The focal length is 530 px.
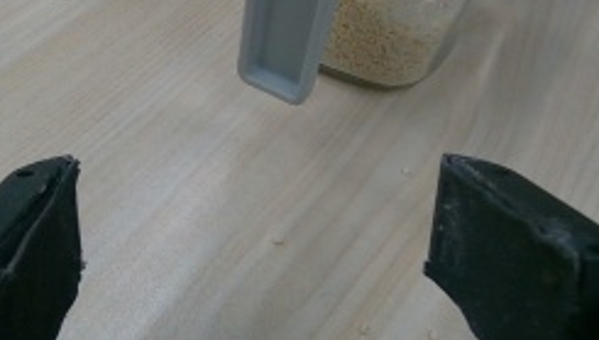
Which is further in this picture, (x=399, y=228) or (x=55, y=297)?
(x=399, y=228)

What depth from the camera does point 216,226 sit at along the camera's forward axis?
0.496 feet

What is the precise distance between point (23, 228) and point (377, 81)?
0.138 metres

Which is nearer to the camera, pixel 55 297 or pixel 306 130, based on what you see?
pixel 55 297

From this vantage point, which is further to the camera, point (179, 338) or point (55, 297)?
point (179, 338)

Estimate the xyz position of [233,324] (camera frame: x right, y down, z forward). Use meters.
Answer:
(-0.017, 0.039, 0.136)

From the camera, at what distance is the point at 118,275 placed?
138mm

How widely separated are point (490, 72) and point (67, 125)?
151 millimetres

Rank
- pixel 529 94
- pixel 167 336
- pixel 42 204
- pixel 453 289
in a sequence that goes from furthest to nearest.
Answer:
pixel 529 94 → pixel 167 336 → pixel 453 289 → pixel 42 204

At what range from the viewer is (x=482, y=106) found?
0.639ft

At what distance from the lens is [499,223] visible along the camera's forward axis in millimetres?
83

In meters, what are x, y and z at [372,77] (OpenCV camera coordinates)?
(0.024, -0.031, 0.183)

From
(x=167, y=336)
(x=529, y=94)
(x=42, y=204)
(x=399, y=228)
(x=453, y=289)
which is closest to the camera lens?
(x=42, y=204)

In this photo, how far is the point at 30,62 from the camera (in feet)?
0.578

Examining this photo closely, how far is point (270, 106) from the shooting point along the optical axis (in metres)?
0.180

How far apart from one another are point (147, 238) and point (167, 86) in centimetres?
5.9

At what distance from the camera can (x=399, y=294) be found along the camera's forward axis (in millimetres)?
148

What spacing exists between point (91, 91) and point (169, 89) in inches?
1.06

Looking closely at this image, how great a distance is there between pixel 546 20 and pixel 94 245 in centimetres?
19.6

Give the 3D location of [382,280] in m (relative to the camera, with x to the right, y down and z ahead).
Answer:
(0.022, 0.030, 0.150)

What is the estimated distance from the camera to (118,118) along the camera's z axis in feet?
0.550

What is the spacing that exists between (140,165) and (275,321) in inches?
2.43

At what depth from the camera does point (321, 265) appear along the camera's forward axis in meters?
0.149
